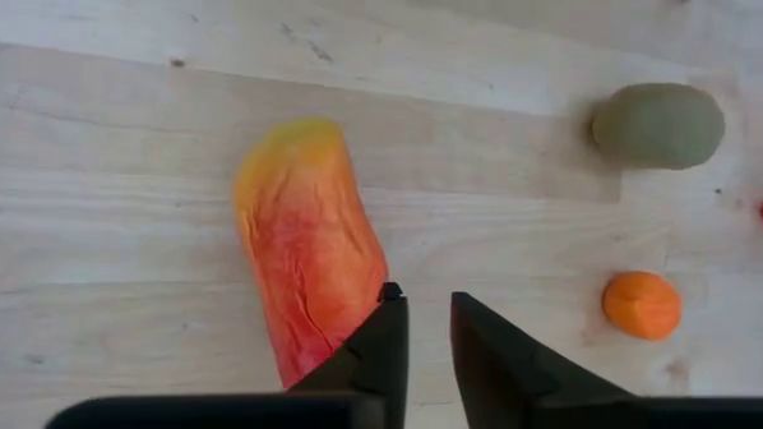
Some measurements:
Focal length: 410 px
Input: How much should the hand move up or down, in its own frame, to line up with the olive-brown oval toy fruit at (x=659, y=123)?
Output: Up by 36 millimeters
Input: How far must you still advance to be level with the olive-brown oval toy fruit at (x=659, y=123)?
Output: About 132 millimeters
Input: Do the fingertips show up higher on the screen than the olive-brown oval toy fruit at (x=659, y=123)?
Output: Nope
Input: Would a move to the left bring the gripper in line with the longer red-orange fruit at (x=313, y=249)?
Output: Yep
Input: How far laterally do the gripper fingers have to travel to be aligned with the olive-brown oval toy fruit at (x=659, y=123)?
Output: Right by 135 millimeters
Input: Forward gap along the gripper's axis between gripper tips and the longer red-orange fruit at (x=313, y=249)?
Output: About 43 millimeters
